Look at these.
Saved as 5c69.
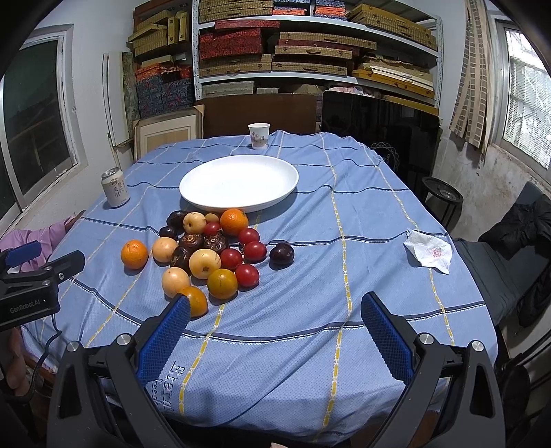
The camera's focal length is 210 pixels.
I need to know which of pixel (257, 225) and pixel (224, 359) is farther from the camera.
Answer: pixel (257, 225)
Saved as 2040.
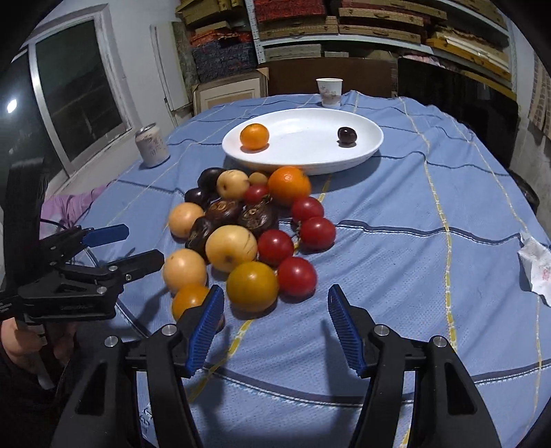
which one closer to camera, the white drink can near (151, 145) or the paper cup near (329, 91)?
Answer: white drink can
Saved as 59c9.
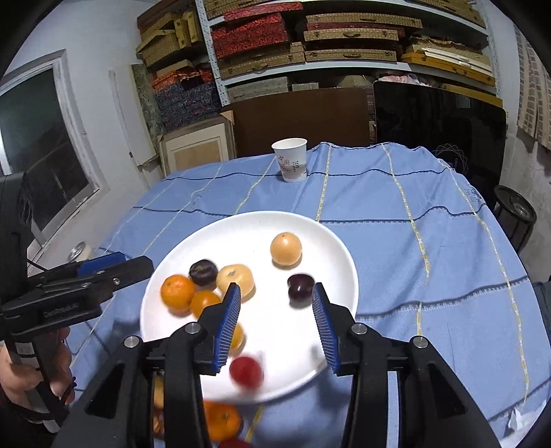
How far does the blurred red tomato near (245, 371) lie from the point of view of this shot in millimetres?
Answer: 151
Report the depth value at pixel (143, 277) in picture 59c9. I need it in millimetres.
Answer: 141
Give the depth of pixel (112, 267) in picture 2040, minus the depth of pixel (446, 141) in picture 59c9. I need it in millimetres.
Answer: -722
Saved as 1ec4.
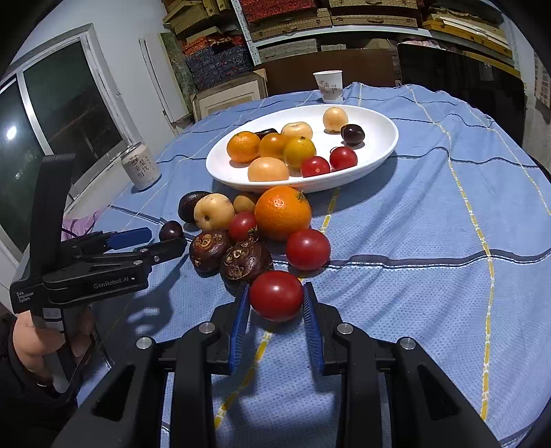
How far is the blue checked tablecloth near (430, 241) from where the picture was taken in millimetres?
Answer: 137
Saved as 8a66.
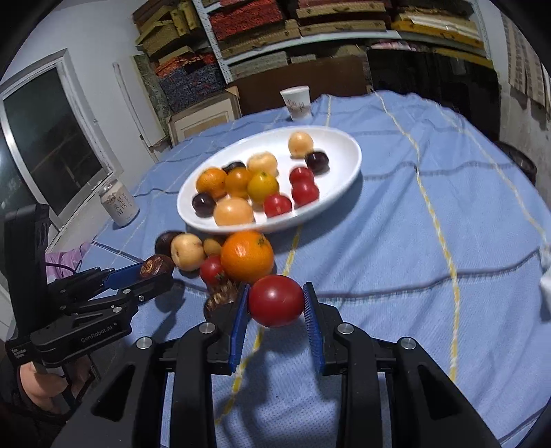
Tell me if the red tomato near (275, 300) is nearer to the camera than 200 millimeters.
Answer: yes
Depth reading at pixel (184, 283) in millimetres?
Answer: 210
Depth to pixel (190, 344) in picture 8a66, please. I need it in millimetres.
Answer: 64
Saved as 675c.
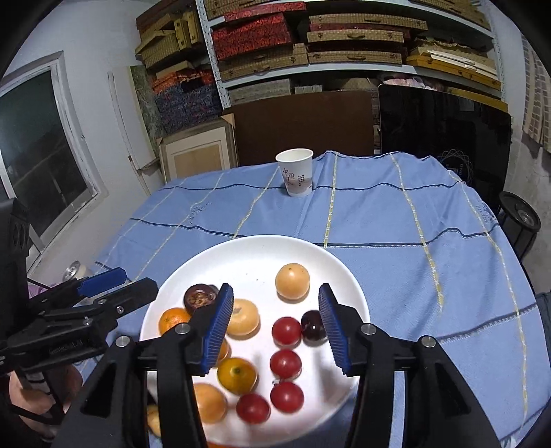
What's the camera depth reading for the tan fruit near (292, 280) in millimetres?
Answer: 223
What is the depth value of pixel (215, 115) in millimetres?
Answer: 1232
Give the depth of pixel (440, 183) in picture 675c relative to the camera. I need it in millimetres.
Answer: 353
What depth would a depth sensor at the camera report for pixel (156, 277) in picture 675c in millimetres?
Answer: 318
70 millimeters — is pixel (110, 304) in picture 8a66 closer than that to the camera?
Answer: no
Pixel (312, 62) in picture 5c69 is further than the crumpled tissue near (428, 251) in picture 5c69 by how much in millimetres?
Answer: 824
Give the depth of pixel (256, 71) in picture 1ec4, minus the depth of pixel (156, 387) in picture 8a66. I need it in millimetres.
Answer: 1039
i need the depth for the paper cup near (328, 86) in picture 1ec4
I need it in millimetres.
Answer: 407
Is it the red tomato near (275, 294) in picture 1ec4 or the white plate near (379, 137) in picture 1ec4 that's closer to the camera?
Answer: red tomato
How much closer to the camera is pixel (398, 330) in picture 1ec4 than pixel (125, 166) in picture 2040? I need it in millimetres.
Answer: 995
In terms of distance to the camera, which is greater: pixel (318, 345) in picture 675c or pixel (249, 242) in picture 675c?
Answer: pixel (249, 242) in picture 675c
